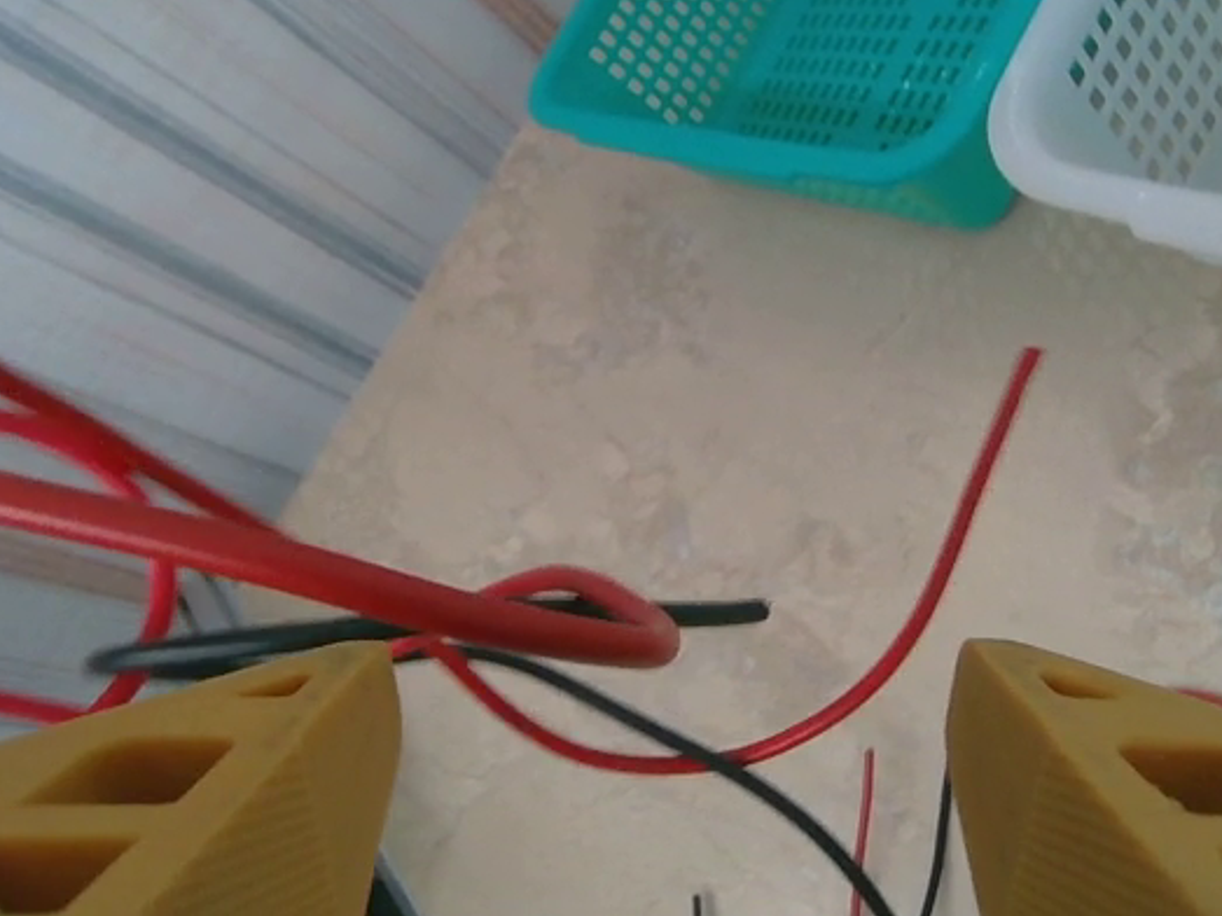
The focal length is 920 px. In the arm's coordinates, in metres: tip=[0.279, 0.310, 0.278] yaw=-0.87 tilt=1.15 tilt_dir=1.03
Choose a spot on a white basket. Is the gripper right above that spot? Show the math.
White basket: at (1211, 89)
Going straight down, the gripper lands at: (1185, 859)
Gap right in the image: about 0.083 m
Gap up in the image: about 0.244 m
Image right, in the arm's axes = (cos(yaw), sin(yaw)) = (cos(-0.87), sin(-0.87)) = (0.645, -0.764)
Image up, in the arm's axes = (-sin(yaw), cos(yaw)) = (0.764, 0.645)
Move = gap right * image right + gap up * image up = 0.083 * (0.645, -0.764) + 0.244 * (0.764, 0.645) = (0.240, 0.094) m
Target = tip + move = (0.279, 0.310) + (0.240, 0.094) = (0.519, 0.404) m
Distance to move = sqrt(0.240^2 + 0.094^2) = 0.258 m
Lined up (within 0.02 m)? 0.258 >= 0.02, so no
